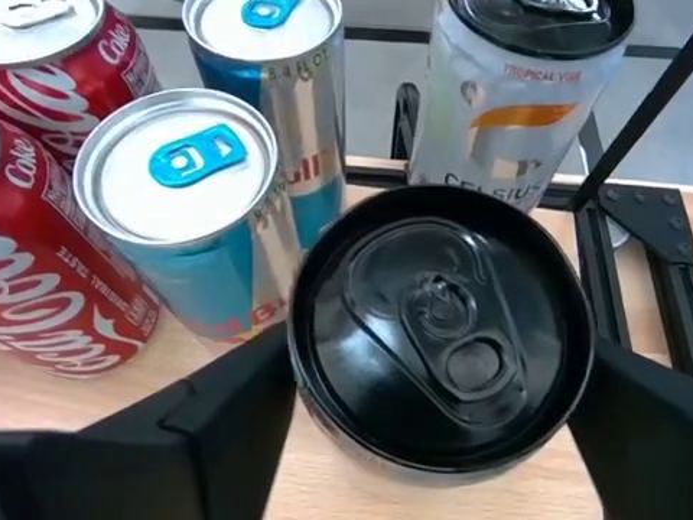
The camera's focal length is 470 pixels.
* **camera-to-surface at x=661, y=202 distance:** 288 mm.
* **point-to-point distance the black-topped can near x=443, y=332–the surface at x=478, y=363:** 8 mm.
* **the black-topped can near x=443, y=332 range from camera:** 85 mm.
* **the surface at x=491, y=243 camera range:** 94 mm.
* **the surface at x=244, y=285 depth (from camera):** 139 mm.
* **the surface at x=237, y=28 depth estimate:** 154 mm.
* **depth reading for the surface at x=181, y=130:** 130 mm.
